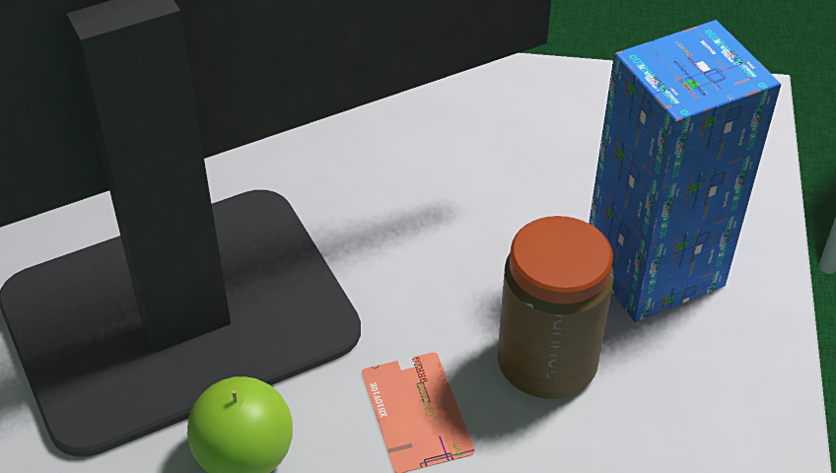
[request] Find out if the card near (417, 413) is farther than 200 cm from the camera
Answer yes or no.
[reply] No.
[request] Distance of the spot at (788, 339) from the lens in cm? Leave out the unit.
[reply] 90.8
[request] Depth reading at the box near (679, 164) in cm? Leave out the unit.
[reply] 80.7
